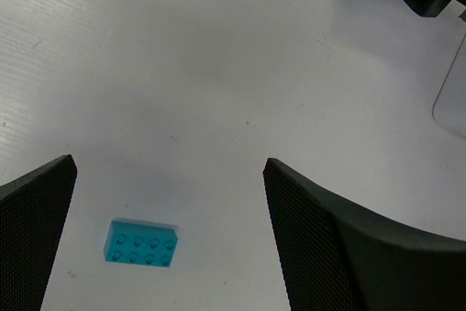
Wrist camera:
Question: Need to know how long the small teal brick located at column 133, row 243 is before moving on. Measure in centimetres. Leave out the unit.
Answer: 6.4

Question: Give your best guess for how wide the small teal brick located at column 133, row 243 is. Measure in centimetres. Leave out the unit.
Answer: 3.5

